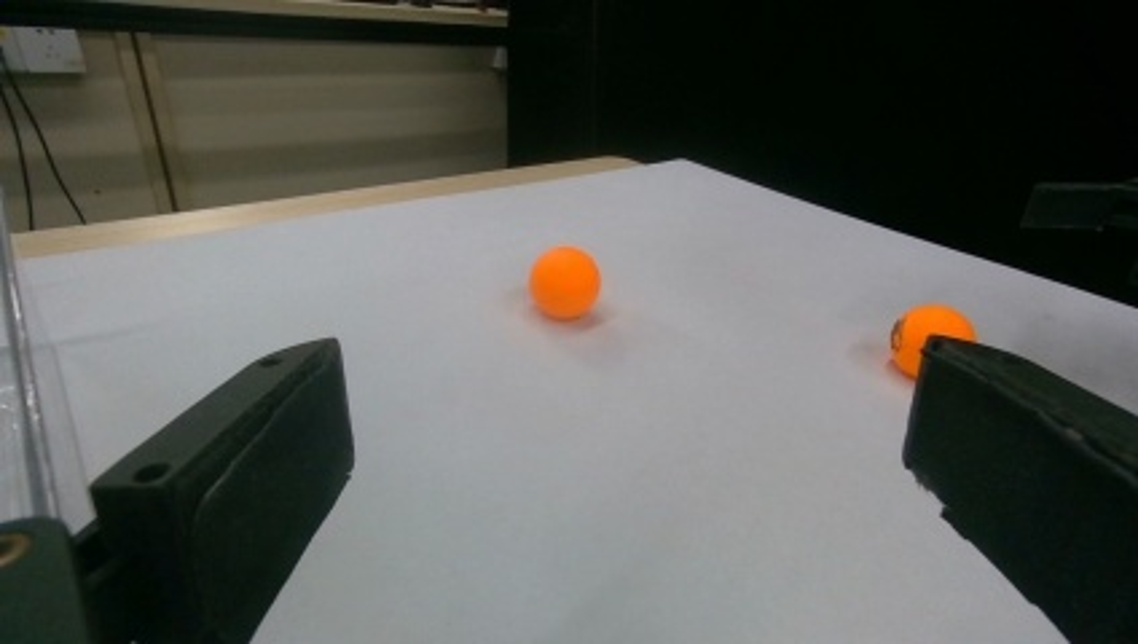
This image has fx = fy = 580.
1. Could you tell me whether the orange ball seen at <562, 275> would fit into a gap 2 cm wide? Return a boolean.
False
